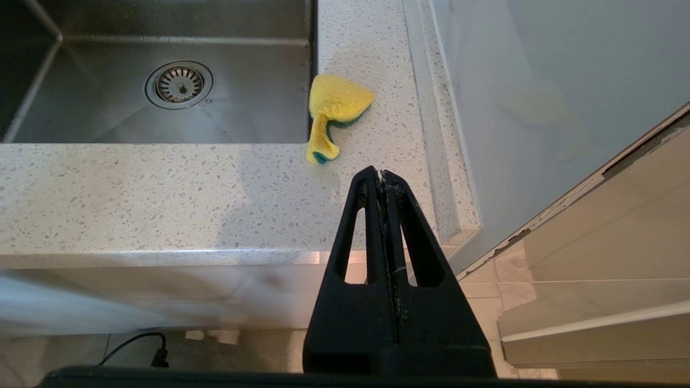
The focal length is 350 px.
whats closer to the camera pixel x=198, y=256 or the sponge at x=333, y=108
Pixel x=198, y=256 is closest.
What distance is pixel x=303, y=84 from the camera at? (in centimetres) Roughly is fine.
Maybe 61 centimetres.
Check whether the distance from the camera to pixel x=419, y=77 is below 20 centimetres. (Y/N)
N
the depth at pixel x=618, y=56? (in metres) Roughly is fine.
Depth: 0.12 metres.
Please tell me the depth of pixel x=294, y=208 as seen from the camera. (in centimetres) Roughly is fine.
It's 25 centimetres away.
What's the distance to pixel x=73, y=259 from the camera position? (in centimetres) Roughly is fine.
22 centimetres, roughly.
